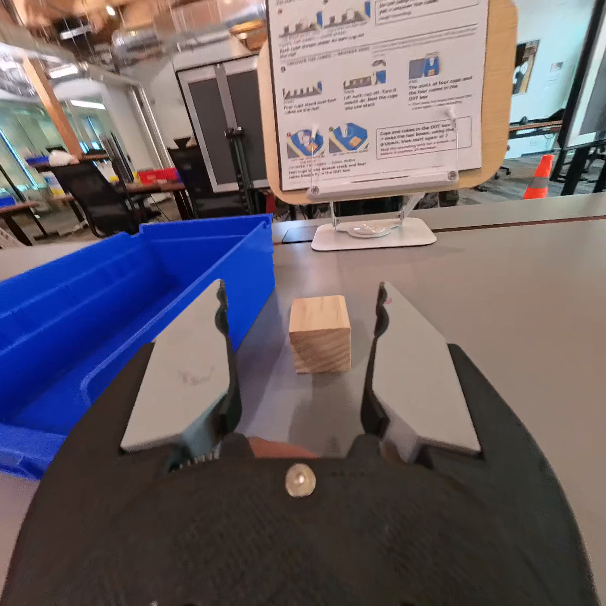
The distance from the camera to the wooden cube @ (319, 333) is 0.206 meters.
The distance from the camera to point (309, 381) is 0.224 meters.
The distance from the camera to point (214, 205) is 2.097 meters.
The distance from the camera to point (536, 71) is 4.858 meters.
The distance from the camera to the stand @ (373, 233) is 0.493 meters.
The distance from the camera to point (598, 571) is 0.114 meters.
